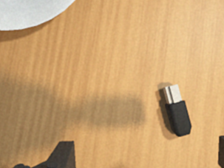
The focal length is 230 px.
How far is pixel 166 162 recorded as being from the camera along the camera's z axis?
0.694 feet

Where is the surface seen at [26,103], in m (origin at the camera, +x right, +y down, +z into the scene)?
(-0.072, 0.017, 0.200)

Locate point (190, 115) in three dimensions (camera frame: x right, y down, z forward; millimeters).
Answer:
(72, 29, 216)

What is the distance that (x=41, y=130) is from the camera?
0.658 ft

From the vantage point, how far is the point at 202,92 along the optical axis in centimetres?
21.9

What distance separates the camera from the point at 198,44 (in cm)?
22.1

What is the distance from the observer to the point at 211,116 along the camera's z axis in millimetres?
219

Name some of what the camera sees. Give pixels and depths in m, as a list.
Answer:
- plug (176, 111): 0.202 m

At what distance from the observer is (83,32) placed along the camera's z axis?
0.686ft

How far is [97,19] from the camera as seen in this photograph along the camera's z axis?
0.211 metres

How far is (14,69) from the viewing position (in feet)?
0.658
